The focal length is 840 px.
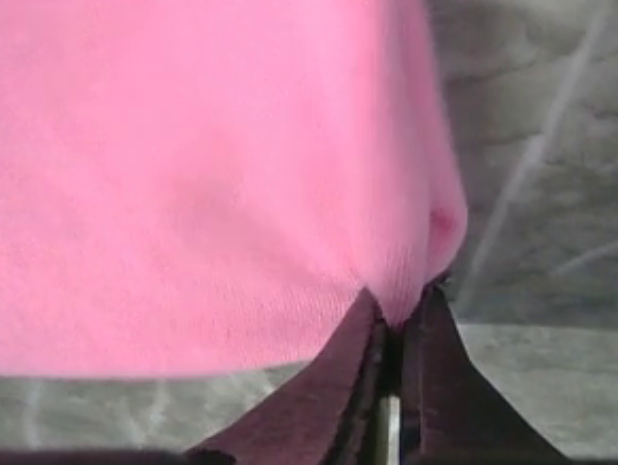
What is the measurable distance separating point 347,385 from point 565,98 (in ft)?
0.166

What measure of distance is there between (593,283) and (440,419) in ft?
0.195

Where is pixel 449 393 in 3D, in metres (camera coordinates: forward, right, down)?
(0.094, 0.016, 0.018)

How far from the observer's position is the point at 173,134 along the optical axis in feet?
0.439

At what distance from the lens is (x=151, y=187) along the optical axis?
0.468ft

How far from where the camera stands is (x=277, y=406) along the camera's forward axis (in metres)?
0.094

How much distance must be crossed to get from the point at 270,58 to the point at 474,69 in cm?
2.9

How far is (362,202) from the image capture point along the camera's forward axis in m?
0.130

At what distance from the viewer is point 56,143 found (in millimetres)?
142

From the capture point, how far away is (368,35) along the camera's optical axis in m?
0.110

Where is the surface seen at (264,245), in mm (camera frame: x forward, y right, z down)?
(144, -7, 2)

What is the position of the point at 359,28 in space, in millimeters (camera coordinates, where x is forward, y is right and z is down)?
(110, 7, -27)

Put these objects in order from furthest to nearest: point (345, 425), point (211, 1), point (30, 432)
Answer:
point (30, 432), point (211, 1), point (345, 425)

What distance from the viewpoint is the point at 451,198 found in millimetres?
129

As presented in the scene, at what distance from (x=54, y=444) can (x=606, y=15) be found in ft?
0.603

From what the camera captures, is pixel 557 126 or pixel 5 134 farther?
pixel 5 134

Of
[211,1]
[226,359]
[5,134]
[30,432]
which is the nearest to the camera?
[211,1]

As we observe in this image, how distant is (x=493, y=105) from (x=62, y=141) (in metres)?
0.070

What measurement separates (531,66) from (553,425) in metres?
0.083

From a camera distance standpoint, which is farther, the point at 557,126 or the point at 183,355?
the point at 183,355

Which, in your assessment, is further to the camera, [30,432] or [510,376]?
[30,432]

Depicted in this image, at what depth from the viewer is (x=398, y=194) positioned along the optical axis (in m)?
0.126

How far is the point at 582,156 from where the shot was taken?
119 millimetres
